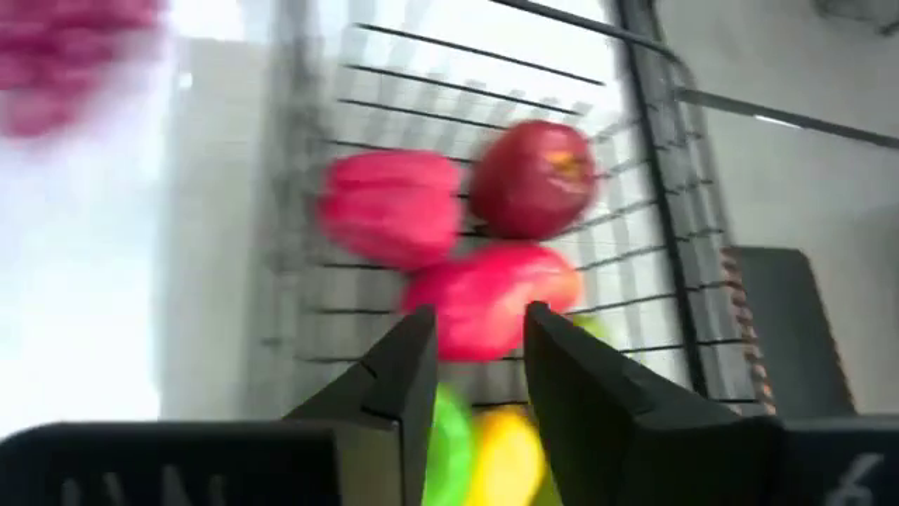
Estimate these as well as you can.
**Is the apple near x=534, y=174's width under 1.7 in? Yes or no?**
No.

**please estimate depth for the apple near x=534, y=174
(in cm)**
25.4

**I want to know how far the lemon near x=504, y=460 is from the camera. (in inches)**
9.2

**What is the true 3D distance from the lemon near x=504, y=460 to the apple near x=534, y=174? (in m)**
0.153

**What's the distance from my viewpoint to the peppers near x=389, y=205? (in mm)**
239

